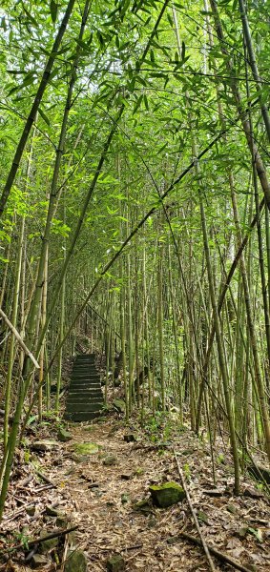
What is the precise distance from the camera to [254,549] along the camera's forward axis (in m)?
2.01

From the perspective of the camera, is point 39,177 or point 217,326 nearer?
point 217,326

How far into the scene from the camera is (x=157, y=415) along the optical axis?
16.1 feet

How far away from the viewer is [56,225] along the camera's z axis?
10.2ft

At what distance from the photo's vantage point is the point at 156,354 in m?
6.93

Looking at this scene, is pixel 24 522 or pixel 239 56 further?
pixel 24 522

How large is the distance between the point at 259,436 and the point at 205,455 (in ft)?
4.94

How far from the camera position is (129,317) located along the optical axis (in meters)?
5.12

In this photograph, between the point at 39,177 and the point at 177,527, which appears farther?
the point at 39,177

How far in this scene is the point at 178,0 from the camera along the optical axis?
2537mm

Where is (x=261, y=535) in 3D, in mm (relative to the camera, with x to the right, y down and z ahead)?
(733, 1441, 2119)

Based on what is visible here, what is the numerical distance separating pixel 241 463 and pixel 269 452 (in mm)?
858

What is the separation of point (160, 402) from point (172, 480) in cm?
289

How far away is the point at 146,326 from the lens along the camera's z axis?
17.8 feet

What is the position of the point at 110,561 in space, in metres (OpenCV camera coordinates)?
(-0.14, 1.51, 2.01)

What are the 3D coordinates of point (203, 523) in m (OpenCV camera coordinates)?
(0.42, 1.45, 2.24)

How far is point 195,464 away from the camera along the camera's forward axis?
3100 mm

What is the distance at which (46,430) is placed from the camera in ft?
14.4

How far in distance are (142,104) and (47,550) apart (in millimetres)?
3543

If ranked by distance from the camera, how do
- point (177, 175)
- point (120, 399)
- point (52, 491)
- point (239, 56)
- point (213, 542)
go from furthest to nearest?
point (120, 399) > point (177, 175) > point (52, 491) > point (213, 542) > point (239, 56)

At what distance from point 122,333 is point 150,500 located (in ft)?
8.88

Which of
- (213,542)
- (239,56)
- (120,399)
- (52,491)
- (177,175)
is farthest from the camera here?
(120,399)

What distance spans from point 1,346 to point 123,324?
2.07m
